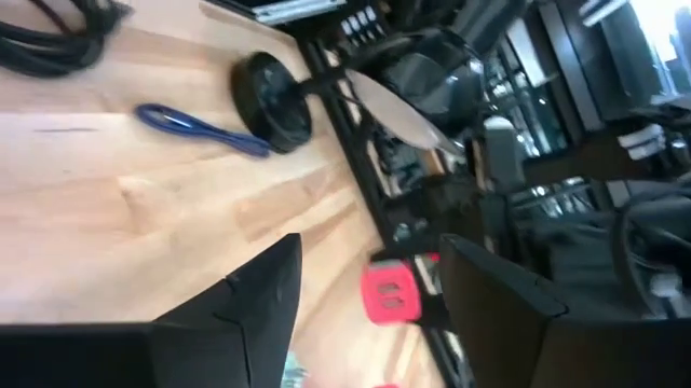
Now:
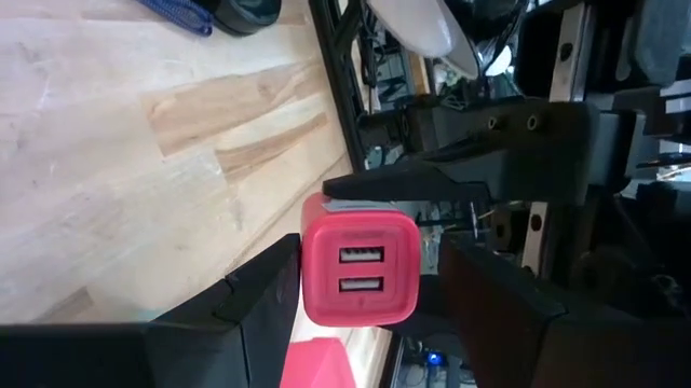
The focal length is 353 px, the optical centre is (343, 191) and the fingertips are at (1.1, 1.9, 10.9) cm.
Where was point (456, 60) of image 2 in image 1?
[447, 148]
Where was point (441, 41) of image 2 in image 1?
[431, 138]
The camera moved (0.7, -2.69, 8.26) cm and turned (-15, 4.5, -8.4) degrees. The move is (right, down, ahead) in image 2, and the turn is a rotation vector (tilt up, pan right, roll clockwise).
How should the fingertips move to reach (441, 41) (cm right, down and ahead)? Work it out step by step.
Match in image 1: (431, 138)
Lens distortion: small
With the camera's turn undone = (431, 138) rotated by (15, -4.5, 8.4) degrees = (421, 52)
Disparity in x = 421 − 441 = -20 px
Pixels from centre = 421 − 343 = 78 px
Depth = (focal length × move right − pixels from centre × move ahead) ÷ disparity = (353 × 0.7 − 78 × 8.26) ÷ (-20) = (247.1 − 644.28) ÷ (-20) = -397.18 ÷ (-20) = 19.9 cm
Right of the camera ≈ 5.6 cm
Down from the camera ≈ -8.6 cm
Offset = (right, down, depth) − fingertips = (5.6, -8.6, 19.9) − (1.1, 1.9, 10.9) = (4.5, -10.5, 9.0) cm
Between the fingers? no
